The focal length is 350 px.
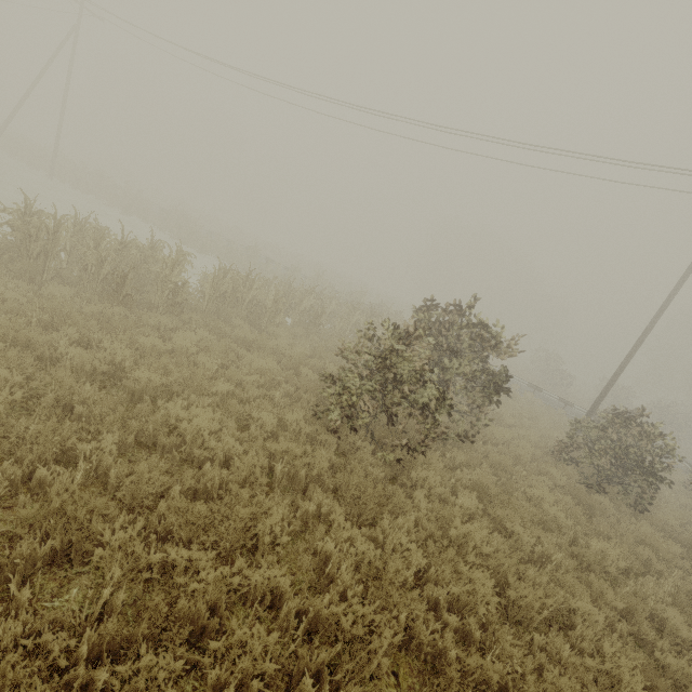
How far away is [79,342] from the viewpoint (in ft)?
21.4

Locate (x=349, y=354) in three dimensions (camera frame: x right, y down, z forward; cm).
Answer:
(8, 17, 705)

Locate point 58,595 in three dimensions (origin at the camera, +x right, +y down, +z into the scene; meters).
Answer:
(-2.45, 2.13, 2.95)

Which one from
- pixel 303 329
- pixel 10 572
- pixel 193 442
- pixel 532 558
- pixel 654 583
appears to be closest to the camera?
pixel 10 572

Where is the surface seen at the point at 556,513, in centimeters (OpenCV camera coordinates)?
(446, 354, 734)

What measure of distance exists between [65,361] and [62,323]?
1.39 m

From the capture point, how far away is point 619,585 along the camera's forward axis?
21.2ft

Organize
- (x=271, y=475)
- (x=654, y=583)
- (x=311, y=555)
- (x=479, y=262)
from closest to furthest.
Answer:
(x=311, y=555) → (x=271, y=475) → (x=654, y=583) → (x=479, y=262)

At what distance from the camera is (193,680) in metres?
2.80

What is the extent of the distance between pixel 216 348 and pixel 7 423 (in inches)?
154

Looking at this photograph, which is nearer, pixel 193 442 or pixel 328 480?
pixel 193 442

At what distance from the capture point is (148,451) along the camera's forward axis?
193 inches

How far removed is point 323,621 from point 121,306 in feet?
24.5

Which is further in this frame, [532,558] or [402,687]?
[532,558]

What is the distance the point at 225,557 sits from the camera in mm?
3814

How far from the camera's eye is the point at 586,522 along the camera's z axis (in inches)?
300

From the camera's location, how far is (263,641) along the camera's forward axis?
2.83 metres

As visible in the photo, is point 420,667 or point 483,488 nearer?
point 420,667

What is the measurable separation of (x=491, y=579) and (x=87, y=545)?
5206mm
